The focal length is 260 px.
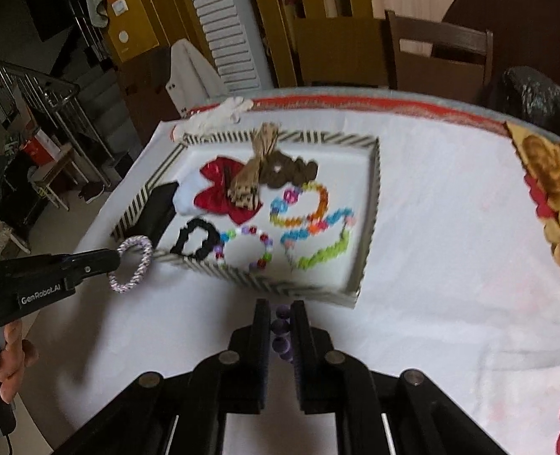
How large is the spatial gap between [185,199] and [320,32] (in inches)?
32.65

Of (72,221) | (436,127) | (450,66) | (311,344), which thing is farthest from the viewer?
(72,221)

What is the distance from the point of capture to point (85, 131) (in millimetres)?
1733

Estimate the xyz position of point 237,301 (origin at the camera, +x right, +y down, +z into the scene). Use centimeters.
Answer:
(-4.2, 7.5, 25.0)

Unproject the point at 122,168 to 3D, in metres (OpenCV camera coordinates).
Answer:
(-1.402, -0.546, 1.958)

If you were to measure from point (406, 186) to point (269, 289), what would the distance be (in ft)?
0.707

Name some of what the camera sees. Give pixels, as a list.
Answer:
- braided bracelet (135,265)
- purple bead bracelet (280,343)

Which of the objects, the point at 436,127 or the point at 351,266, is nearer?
the point at 351,266

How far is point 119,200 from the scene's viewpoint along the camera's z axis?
42.3 cm

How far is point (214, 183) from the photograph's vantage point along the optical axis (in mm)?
336

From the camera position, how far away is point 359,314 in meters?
0.219

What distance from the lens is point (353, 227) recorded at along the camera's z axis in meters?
0.276

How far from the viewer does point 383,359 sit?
188 mm

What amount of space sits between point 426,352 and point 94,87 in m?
3.512

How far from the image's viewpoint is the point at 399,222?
27.2 centimetres

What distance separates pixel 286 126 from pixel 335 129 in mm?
90

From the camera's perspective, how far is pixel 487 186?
275 mm

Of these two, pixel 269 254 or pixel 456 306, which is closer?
pixel 456 306
